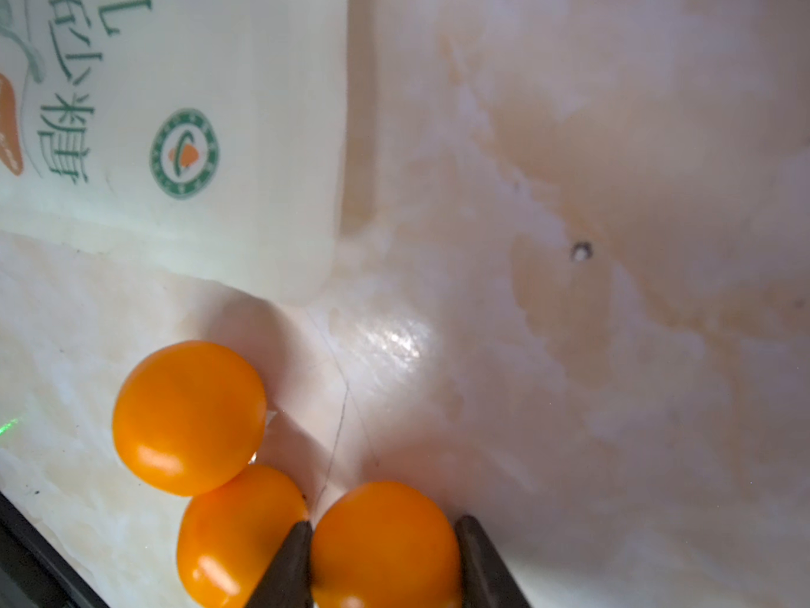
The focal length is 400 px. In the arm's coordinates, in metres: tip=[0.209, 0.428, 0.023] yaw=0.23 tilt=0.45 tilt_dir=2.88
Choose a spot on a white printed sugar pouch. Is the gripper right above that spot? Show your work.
White printed sugar pouch: pixel (111, 99)
Where the gripper would land: (381, 540)
Gap right in the picture ≈ -0.064 m
Gap up in the picture ≈ 0.094 m
Picture right, in the arm's axes = (cos(yaw), sin(yaw)) = (cos(0.23), sin(0.23)) = (0.974, 0.228)
Picture up, in the arm's axes = (-sin(yaw), cos(yaw)) = (-0.228, 0.974)
Move = gap right · picture right + gap up · picture up = -0.064 · (0.974, 0.228) + 0.094 · (-0.228, 0.974) = (-0.084, 0.077) m
Goal = tip + move = (0.209, 0.428) + (-0.084, 0.077) = (0.125, 0.505) m
Distance to move = √((-0.084)² + 0.077²) = 0.114 m
Lined up (within 0.02 m)? 0.114 ≥ 0.02, so no
